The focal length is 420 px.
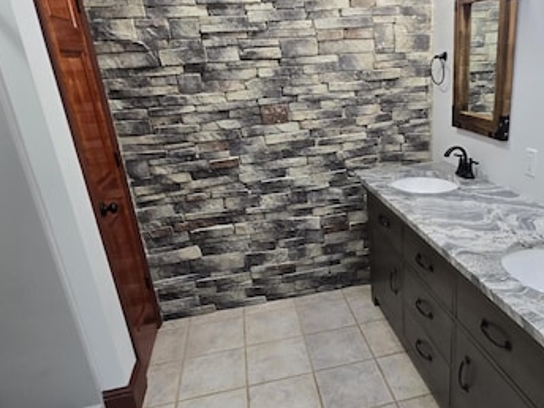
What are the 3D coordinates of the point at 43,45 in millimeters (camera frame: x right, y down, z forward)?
(-858, -607, 1787)

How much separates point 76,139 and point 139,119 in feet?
1.93

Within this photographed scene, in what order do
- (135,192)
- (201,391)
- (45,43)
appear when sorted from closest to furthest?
1. (45,43)
2. (201,391)
3. (135,192)

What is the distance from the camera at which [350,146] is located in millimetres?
2638

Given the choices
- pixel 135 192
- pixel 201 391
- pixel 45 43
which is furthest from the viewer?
pixel 135 192

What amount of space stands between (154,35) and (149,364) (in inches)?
70.5

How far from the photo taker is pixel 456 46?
2.24 meters

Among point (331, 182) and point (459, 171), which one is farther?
point (331, 182)

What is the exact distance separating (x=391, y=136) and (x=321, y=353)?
4.68 ft

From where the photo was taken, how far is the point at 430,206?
1854 millimetres

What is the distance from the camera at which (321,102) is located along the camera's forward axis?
2545mm

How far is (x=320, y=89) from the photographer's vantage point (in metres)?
2.52

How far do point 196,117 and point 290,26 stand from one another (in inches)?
29.1

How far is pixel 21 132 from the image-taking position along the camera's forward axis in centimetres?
168

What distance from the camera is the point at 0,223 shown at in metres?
1.72

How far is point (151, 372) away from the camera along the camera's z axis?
2377 mm

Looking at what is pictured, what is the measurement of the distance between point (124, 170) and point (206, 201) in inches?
18.9

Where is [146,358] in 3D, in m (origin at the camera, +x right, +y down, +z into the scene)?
(-0.67, 0.86, 2.41)

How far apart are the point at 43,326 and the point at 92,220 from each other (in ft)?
1.54

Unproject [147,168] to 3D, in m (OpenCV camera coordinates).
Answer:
(-0.68, -0.20, 2.53)

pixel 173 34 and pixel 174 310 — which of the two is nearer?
pixel 173 34

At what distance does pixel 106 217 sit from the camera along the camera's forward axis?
7.07ft
